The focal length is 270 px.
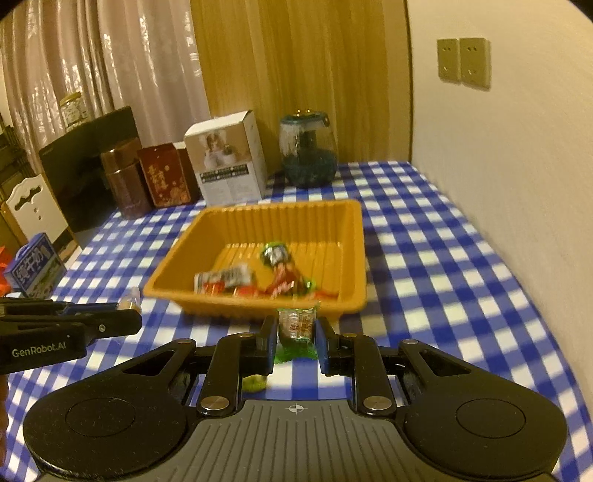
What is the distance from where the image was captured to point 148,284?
323mm

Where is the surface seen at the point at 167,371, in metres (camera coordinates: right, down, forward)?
(-0.036, 0.032, 0.066)

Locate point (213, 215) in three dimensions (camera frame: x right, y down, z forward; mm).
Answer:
(-143, -71, 462)

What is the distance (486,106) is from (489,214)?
18.2 cm

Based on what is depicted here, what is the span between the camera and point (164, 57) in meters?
1.090

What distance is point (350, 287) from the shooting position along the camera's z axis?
0.306 m

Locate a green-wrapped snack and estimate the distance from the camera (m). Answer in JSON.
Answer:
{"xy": [296, 326], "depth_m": 0.131}

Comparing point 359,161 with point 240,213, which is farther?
point 359,161

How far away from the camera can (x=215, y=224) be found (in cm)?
46.8

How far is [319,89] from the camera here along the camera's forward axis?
0.570 meters

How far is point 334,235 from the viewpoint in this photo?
0.437m

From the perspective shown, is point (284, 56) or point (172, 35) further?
point (172, 35)

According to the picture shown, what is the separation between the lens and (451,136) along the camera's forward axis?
1.490ft

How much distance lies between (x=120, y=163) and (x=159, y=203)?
150mm

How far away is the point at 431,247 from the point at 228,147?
1.390 feet

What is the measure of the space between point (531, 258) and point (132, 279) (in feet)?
2.114

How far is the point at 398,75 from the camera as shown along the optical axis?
54.1 cm

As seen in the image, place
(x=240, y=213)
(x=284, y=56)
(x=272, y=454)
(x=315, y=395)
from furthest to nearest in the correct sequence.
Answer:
1. (x=284, y=56)
2. (x=240, y=213)
3. (x=315, y=395)
4. (x=272, y=454)
